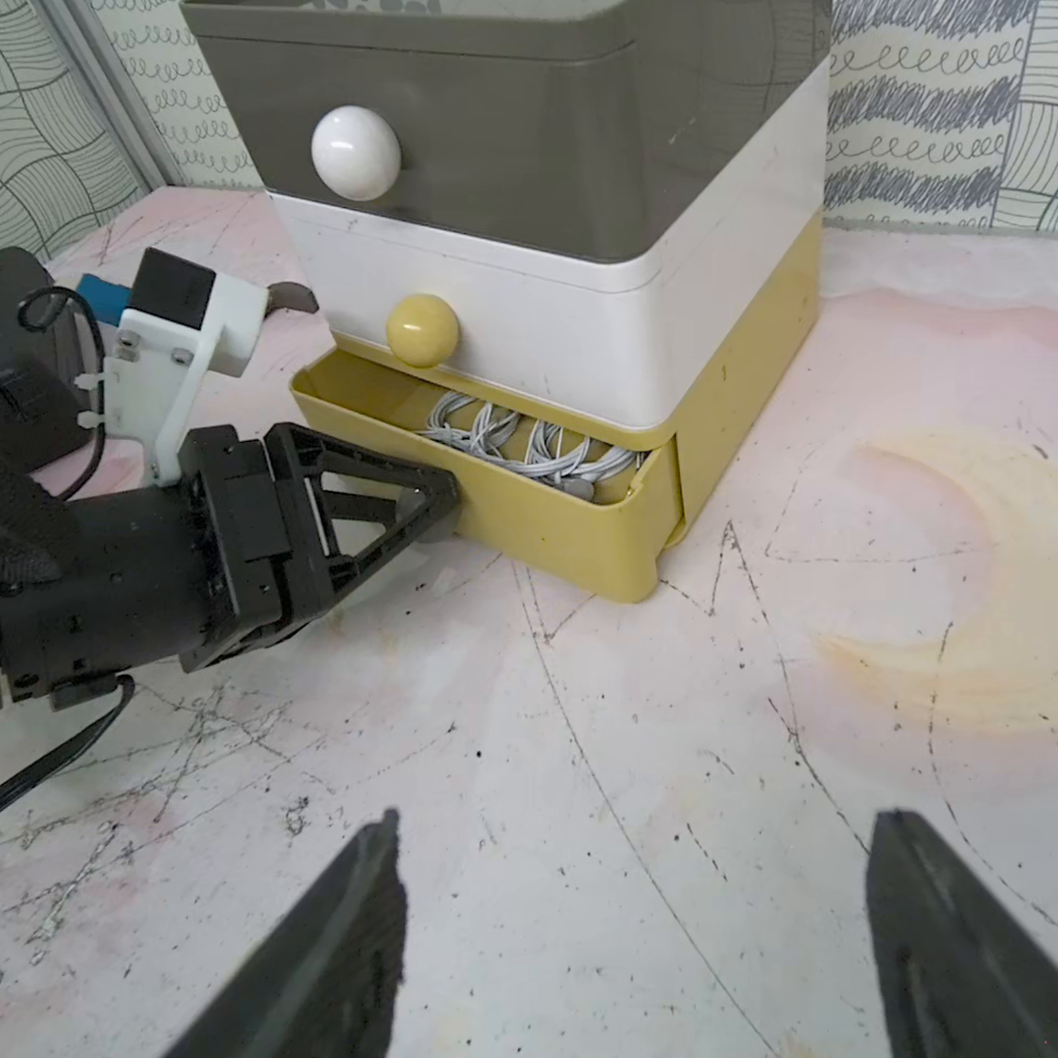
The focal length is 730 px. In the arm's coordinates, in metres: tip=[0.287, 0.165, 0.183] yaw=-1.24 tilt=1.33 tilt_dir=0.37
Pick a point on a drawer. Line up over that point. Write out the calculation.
Drawer: at (533, 138)
Where the gripper would land: below the picture
Offset right in the picture ≈ -0.031 m
Offset up in the picture ≈ 0.184 m
Picture right, in the arm's axes = (cos(yaw), sin(yaw)) = (cos(-1.24), sin(-1.24)) = (0.325, -0.946)
Picture up, in the arm's axes = (-sin(yaw), cos(yaw)) = (0.946, 0.325)
Move = offset right × picture right + offset up × picture up = -0.031 × (0.325, -0.946) + 0.184 × (0.946, 0.325) = (0.164, 0.089) m
New position = tip + move = (0.287, 0.165) + (0.164, 0.089) = (0.451, 0.254) m
Length of the move = √(0.164² + 0.089²) = 0.187 m
Already lined up (within 0.02 m)? 0.187 ≥ 0.02, so no
